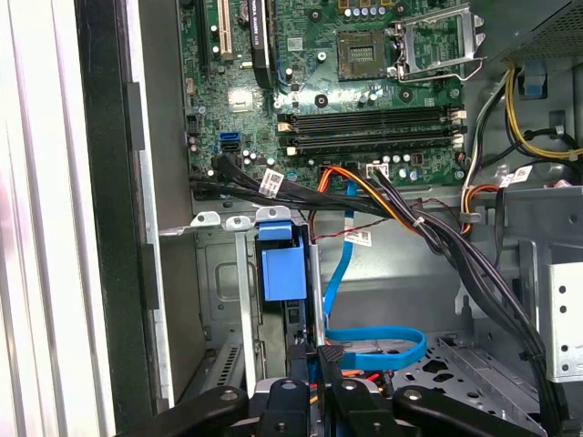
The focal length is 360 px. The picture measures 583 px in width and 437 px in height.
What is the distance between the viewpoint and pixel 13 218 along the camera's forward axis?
345 mm

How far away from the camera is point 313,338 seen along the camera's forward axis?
7.72 inches

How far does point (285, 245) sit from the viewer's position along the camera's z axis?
189 mm

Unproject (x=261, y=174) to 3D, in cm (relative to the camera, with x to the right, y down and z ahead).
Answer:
(-2.5, -4.4, 32.1)

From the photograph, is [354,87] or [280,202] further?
[354,87]

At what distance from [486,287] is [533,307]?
57mm

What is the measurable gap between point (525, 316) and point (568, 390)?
1.81 inches

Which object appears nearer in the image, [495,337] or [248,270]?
[248,270]

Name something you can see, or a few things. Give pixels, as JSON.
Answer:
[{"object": "blue data cable", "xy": [387, 361]}]

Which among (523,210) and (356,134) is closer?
(523,210)

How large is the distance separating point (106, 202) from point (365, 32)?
26.7 cm

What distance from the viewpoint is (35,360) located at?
35.0 centimetres

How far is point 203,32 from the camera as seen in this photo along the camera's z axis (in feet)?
1.013

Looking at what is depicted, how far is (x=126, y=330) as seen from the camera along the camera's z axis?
16.8 centimetres

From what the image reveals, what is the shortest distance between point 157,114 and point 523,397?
300mm

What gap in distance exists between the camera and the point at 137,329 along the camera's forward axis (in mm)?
168

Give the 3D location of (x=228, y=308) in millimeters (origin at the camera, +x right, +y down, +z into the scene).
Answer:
(-58, 80, 341)

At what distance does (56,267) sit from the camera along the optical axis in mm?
346
